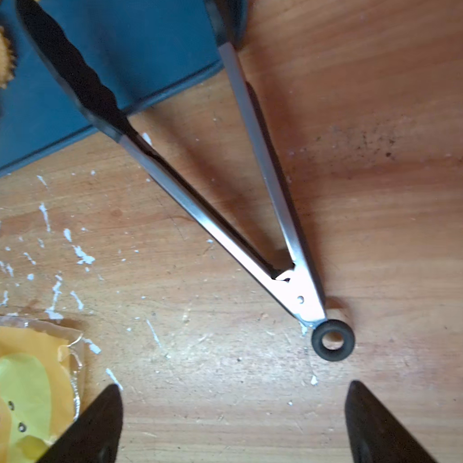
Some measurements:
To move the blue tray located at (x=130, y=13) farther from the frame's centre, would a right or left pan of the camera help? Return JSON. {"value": "right"}
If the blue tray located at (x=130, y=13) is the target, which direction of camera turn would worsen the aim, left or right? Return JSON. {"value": "right"}
